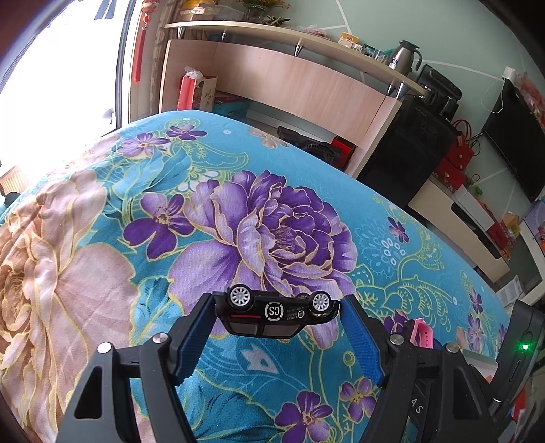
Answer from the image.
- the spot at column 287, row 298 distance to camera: 10.4 cm.
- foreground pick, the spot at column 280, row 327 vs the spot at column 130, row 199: The spot at column 280, row 327.
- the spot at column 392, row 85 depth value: 84.9 cm.
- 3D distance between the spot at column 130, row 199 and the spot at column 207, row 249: 9.6 cm.
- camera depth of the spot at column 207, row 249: 17.2 cm.
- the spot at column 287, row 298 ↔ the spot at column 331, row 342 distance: 8.4 cm.
